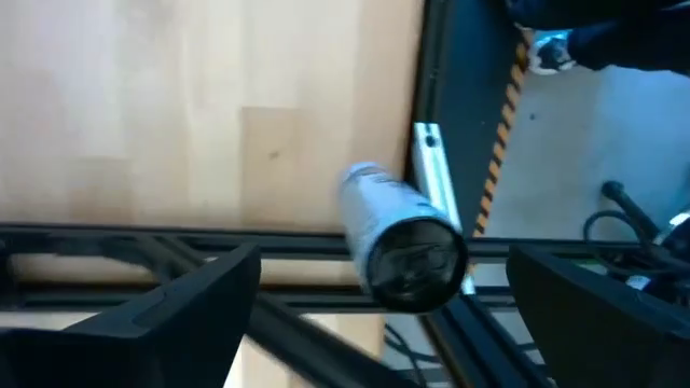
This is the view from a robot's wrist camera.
Is `depth(the black frame rail at pixel (216,239)) - depth(the silver can at pixel (402,236))` negative or positive?
positive
Suppose the black frame rail at pixel (216,239) stays put and the silver can at pixel (402,236) gets nudged toward it. Seen from the camera, does the silver can at pixel (402,236) slide left or right?
left
If the silver can at pixel (402,236) should be pushed away from the black frame rail at pixel (216,239), do the fingers go on its left or right side in the camera image?
left
Of the black frame rail at pixel (216,239) and the silver can at pixel (402,236), is the silver can at pixel (402,236) the one that isn't nearer the camera?
no
